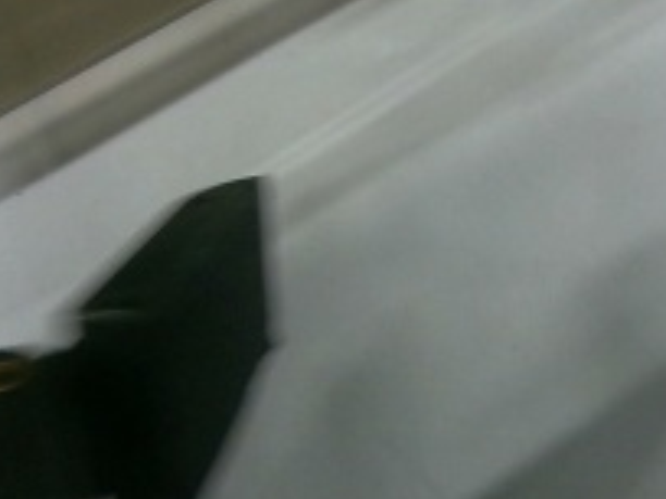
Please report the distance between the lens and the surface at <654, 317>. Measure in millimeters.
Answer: Approx. 114mm
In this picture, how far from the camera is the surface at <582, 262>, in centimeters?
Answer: Approx. 11.9cm
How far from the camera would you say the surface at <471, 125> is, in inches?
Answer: Approx. 5.3in
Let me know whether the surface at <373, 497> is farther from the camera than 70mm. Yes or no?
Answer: Yes
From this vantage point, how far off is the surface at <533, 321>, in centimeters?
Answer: Approx. 11.8cm
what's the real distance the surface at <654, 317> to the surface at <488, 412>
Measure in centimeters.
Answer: Approx. 3.2cm
